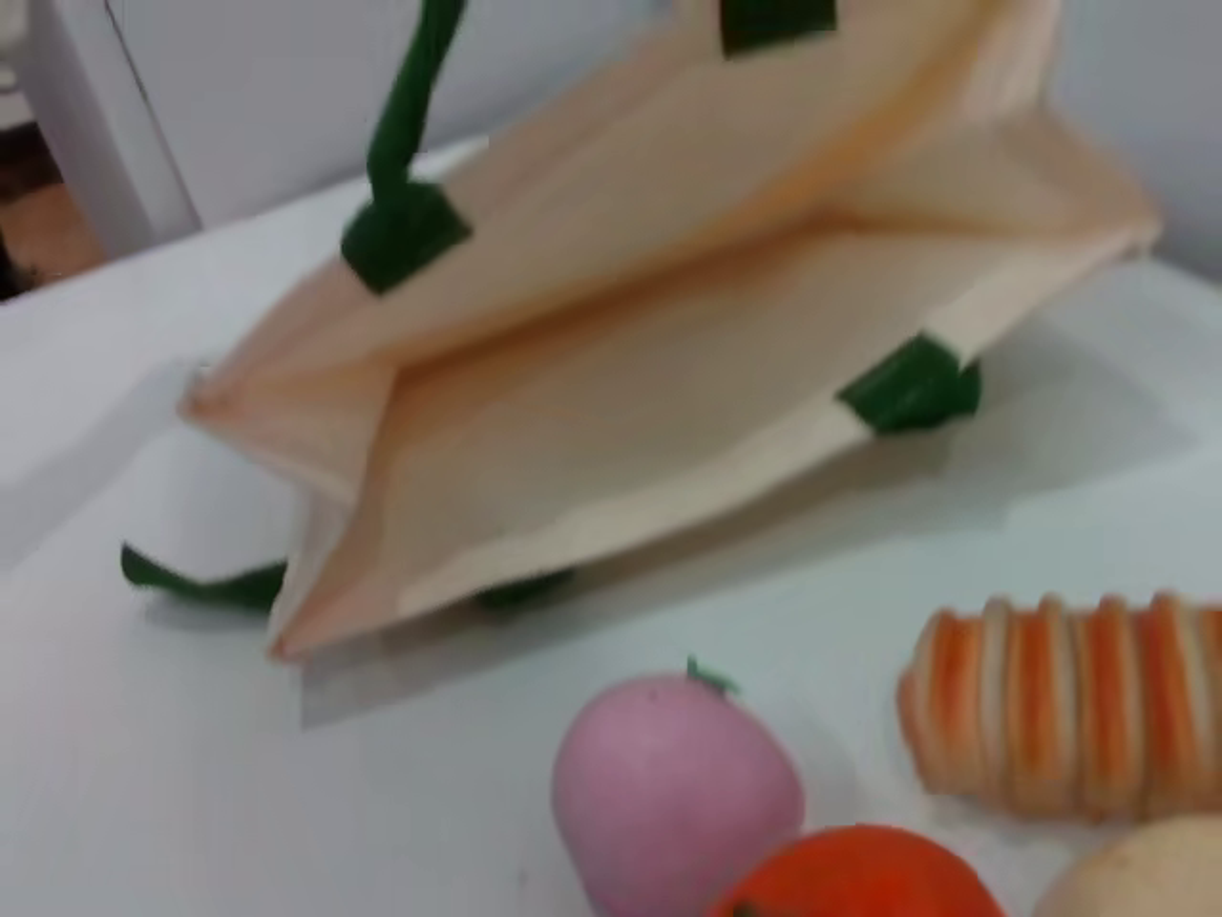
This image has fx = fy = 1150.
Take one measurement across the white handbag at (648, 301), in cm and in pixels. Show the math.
Real size ≈ 15.8 cm
Opposite edges: (525, 120), (772, 483)
Apparent size = √((772 - 525)² + (483 - 120)²) = 439 px
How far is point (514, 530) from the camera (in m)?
0.433
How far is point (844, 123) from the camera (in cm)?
44.2
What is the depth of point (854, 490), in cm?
43.5
